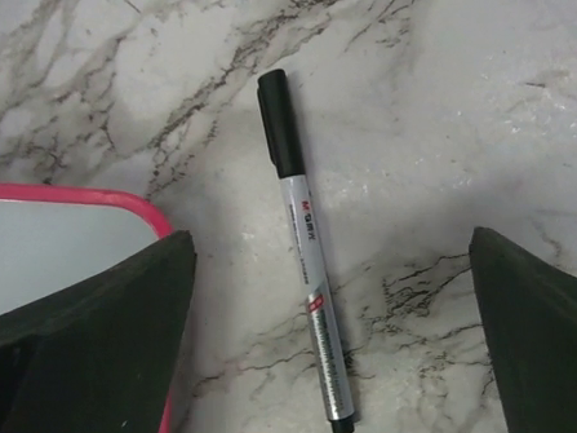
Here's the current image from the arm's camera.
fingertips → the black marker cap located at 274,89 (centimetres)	7.6
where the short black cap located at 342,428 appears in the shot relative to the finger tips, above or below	below
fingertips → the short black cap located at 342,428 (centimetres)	8.9
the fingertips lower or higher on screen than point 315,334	higher
